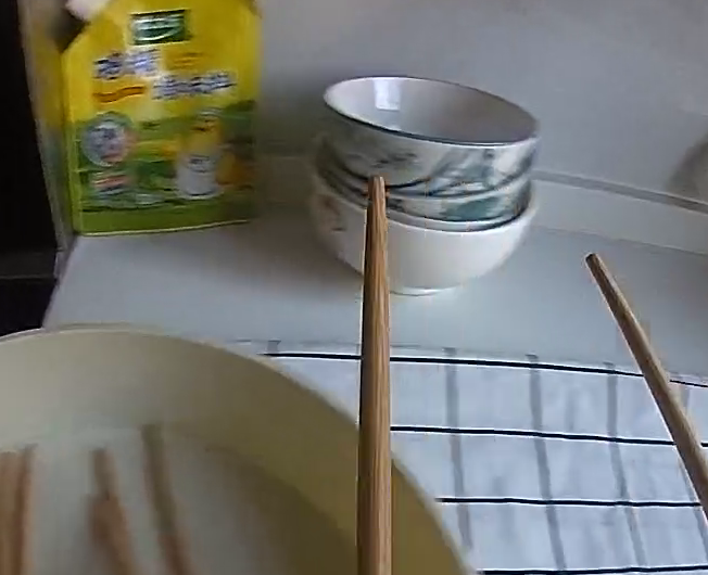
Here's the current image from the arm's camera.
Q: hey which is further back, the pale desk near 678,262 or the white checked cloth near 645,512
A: the pale desk
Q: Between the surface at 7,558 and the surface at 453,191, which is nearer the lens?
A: the surface at 7,558
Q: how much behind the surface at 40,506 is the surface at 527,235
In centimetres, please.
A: about 24.0 cm
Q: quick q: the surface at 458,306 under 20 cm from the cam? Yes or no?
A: no
